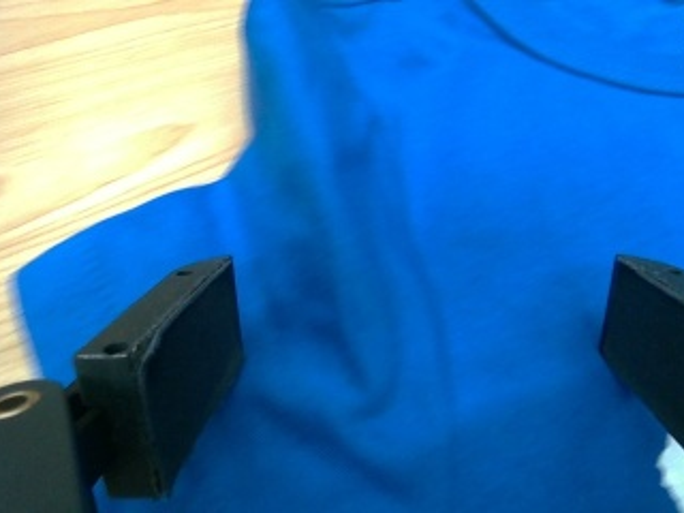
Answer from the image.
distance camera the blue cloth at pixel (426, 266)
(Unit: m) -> 0.101 m or so.
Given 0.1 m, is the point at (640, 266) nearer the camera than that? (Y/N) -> Y
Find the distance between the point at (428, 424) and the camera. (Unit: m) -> 0.084 m from the camera.
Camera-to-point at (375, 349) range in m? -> About 0.100 m.
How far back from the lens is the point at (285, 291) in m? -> Somewhere near 0.100 m.
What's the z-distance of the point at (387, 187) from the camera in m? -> Around 0.107 m.
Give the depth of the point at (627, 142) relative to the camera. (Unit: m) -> It's about 0.121 m away.
